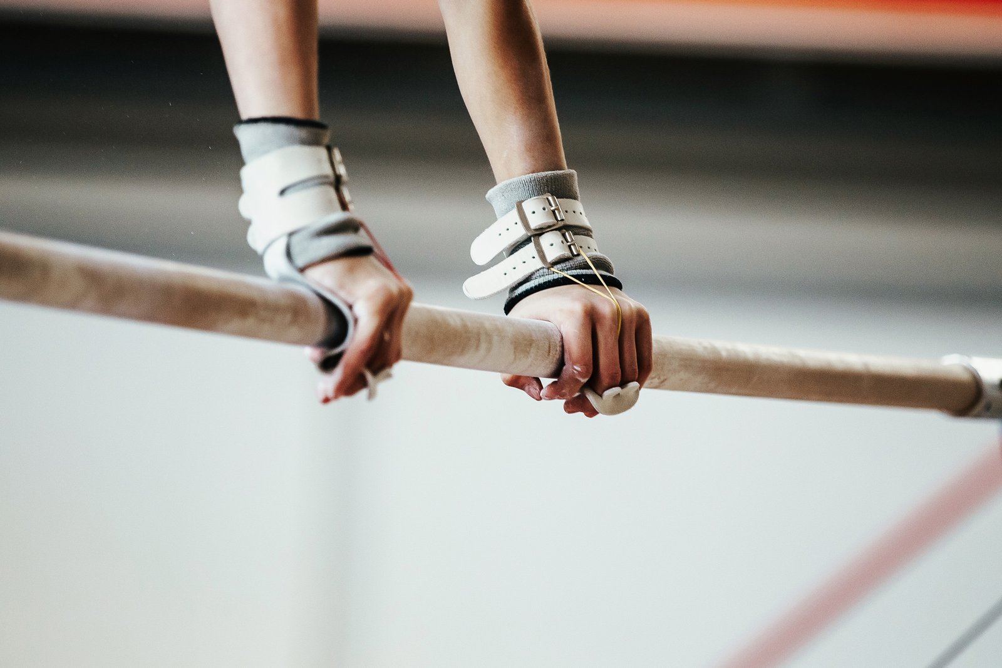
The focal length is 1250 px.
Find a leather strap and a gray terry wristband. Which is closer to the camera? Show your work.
Leather strap: at (526, 262), depth ≈ 102.2 cm
Gray terry wristband: at (325, 228), depth ≈ 82.6 cm
Compare the depths: 82.6 < 102.2
Answer: gray terry wristband
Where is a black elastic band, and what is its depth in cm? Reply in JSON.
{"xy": [561, 282], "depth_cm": 100.4}
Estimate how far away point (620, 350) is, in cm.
97.3
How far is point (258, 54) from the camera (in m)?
0.86
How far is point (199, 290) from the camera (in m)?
0.77
